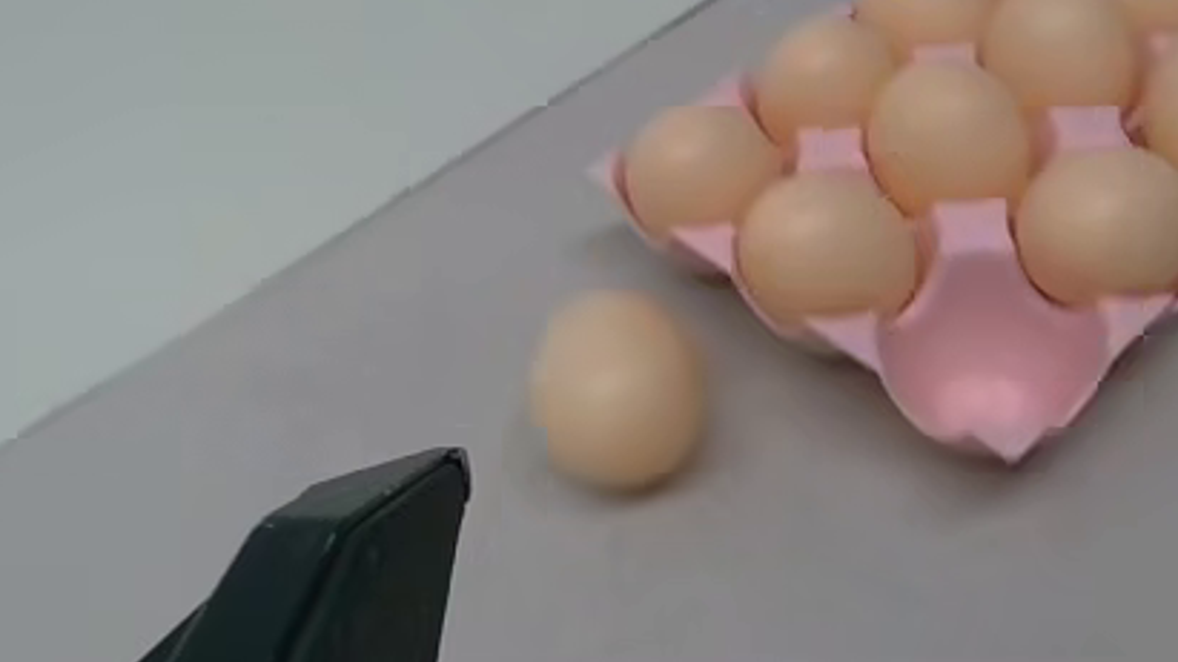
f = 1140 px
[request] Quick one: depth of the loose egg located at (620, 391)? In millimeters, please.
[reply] ~236 millimeters
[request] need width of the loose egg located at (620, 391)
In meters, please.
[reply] ~0.040 meters
